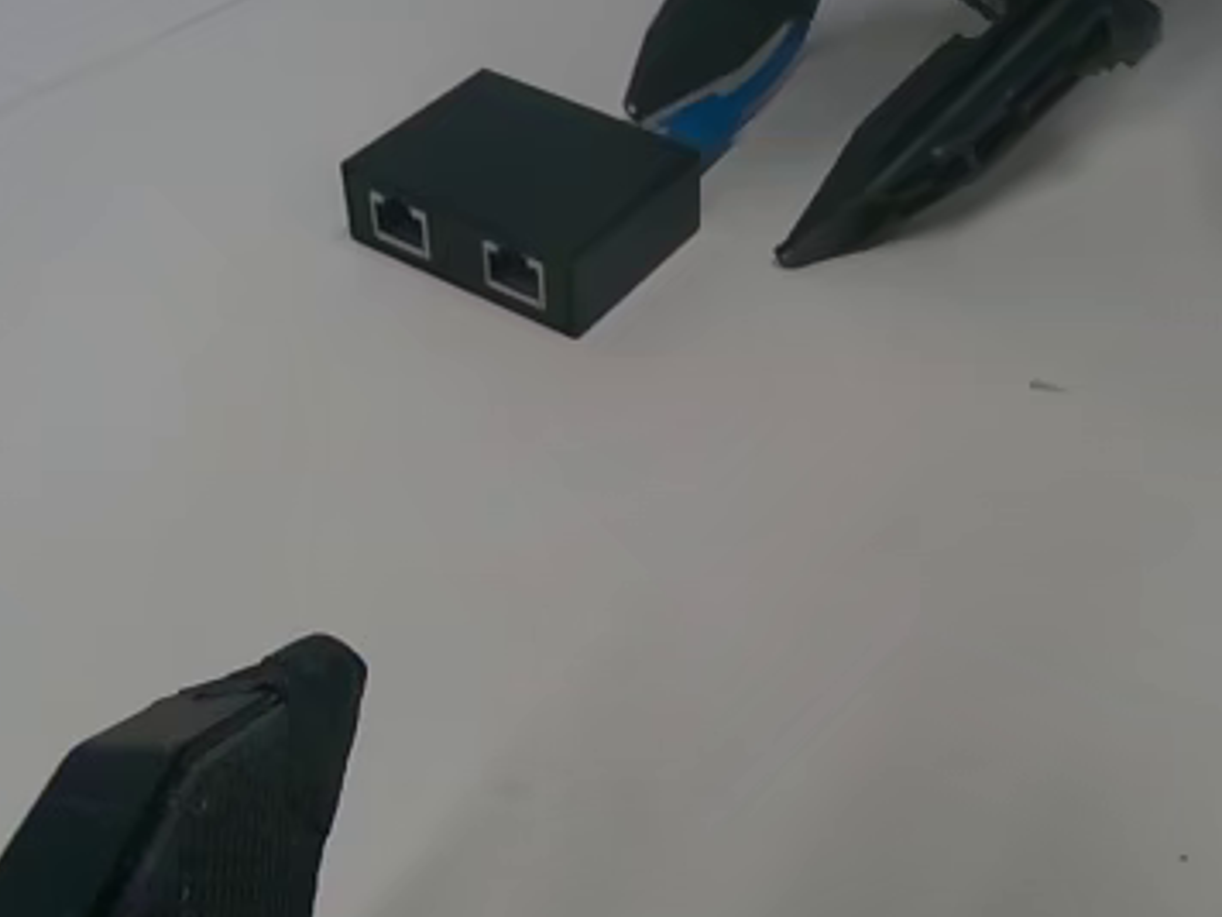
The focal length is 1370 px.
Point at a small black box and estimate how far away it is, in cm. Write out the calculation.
Location: (520, 194)
Edges: (388, 135), (664, 258)
Apparent span = sqrt((664 - 388)^2 + (258 - 135)^2) = 302 px
Actual span: about 5.7 cm
Distance = focal length * actual span / apparent span = 1370 * 5.7 / 302 = 25.9 cm
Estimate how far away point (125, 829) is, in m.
0.069
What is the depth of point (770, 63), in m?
0.272
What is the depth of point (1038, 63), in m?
0.250
